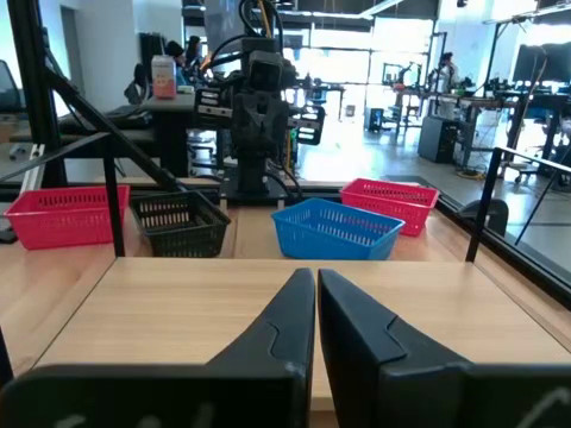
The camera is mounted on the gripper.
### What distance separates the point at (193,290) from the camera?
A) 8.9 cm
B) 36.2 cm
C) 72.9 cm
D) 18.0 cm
B

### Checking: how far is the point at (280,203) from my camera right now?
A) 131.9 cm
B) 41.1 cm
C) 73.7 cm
C

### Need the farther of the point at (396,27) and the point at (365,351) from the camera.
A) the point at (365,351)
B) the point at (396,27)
B

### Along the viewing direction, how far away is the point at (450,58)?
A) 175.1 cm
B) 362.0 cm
B

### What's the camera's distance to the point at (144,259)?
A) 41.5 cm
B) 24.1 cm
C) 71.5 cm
A

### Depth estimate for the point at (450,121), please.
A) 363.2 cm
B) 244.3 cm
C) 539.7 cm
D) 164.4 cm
A

